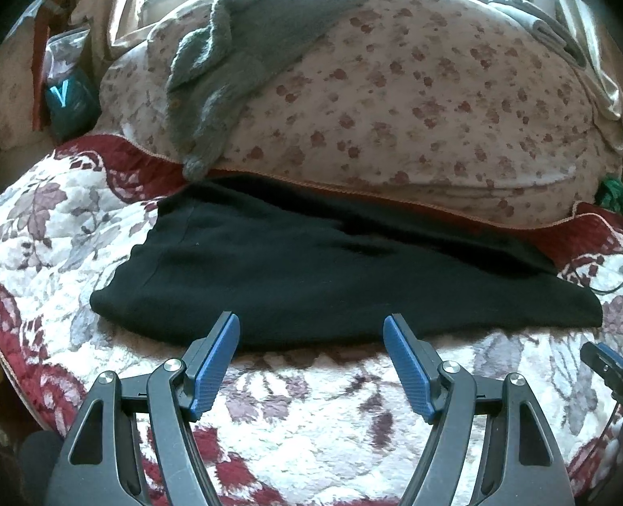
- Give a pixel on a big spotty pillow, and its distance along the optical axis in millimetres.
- (395,106), 378 mm
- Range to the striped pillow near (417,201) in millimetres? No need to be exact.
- I don't see any striped pillow in this image.
